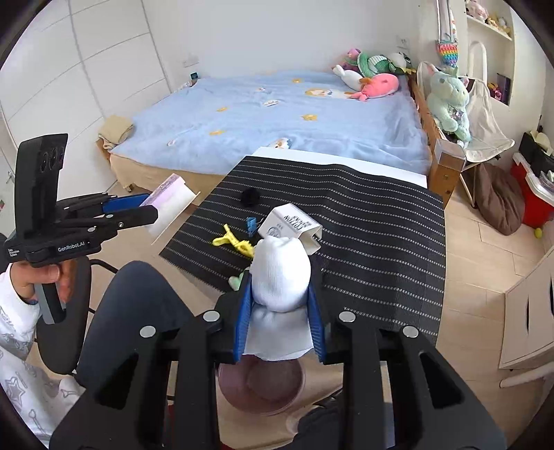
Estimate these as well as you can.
Point to any box, then give the depth in m.

x=171, y=201, 0.189 metres

Give a pixel on a black striped mat, and its distance along the optical axis in m.

x=364, y=235, 0.286 metres

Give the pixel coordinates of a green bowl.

I can't answer that: there isn't a green bowl in the photo.

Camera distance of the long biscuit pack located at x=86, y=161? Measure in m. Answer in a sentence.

This photo doesn't show any long biscuit pack.

